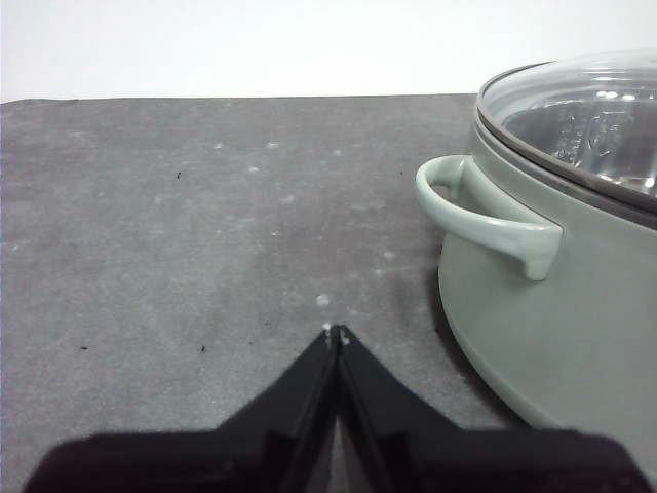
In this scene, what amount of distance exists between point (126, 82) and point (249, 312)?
57.6cm

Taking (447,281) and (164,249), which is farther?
(164,249)

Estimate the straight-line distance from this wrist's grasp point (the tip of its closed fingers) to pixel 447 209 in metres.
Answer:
0.078

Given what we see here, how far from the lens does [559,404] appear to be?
195 mm

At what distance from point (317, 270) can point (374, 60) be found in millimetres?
488

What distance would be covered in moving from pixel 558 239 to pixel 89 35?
74.5cm

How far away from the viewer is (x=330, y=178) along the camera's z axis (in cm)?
48.7

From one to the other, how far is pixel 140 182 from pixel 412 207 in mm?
278

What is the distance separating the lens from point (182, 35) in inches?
27.20

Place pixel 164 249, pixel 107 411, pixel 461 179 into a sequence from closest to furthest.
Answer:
pixel 461 179, pixel 107 411, pixel 164 249

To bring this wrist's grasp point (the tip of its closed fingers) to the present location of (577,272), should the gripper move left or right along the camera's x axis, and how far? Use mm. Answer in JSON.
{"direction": "right", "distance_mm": 88}

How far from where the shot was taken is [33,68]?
2.319 feet

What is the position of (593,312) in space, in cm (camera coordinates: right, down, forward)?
(9.4, 2.4, 17.1)

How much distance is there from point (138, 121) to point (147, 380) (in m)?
0.475

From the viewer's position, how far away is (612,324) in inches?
6.56

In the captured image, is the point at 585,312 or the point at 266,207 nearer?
the point at 585,312

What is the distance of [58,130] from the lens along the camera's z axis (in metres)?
0.608

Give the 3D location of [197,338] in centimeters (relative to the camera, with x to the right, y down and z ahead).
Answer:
(-8.7, 5.7, 29.3)

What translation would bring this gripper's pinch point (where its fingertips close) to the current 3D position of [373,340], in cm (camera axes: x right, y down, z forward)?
(2.3, 3.2, 15.9)

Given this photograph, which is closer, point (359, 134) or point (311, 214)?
point (311, 214)

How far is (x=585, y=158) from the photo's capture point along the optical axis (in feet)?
1.022

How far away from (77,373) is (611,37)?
2.745ft

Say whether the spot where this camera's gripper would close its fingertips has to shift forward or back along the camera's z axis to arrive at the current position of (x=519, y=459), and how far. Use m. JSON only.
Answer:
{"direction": "back", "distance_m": 0.080}

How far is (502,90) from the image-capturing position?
10.50 inches

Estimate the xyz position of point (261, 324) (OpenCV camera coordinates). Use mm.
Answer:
(-49, 50, 304)

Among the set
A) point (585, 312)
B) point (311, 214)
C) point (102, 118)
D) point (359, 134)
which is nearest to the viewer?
point (585, 312)

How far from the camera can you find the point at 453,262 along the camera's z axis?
253 mm
